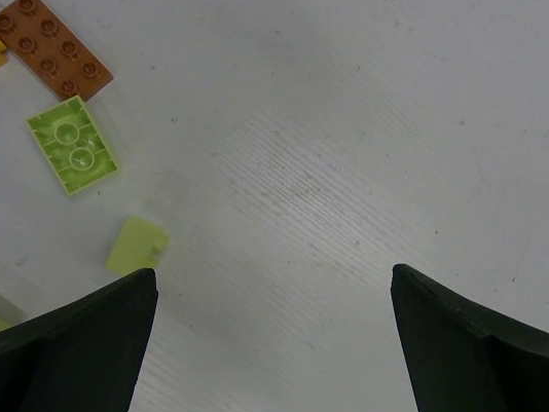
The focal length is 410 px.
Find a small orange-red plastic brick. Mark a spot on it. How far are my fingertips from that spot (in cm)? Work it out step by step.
Where the fingertips would meet: pixel (273, 275), depth ≈ 14.9 cm
Small orange-red plastic brick: pixel (26, 25), depth ≈ 23.0 cm
Ahead = object depth − fingertip depth = 23.0 − 14.9 = 8.1 cm
Right of the fingertips ≈ -14.5 cm
Down from the fingertips ≈ -13.2 cm
Total distance = √(ahead² + right² + down²) = √(8.1² + (-14.5)² + (-13.2)²) = 21.2 cm
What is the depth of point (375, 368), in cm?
28.2
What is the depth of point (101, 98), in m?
0.25
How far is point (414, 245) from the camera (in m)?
0.29
